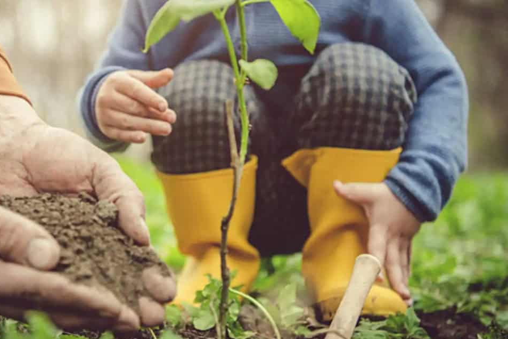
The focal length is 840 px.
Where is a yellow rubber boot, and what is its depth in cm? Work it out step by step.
Pixel: (339, 224)
Edges: (332, 147), (332, 318)
Apparent span = 318 − 147 = 171 px
True span ≈ 17.0 cm
Depth = focal length × true span / apparent span = 840 × 17.0 / 171 = 83.5 cm
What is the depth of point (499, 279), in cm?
91.0
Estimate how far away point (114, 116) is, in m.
0.809
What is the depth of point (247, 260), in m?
0.879
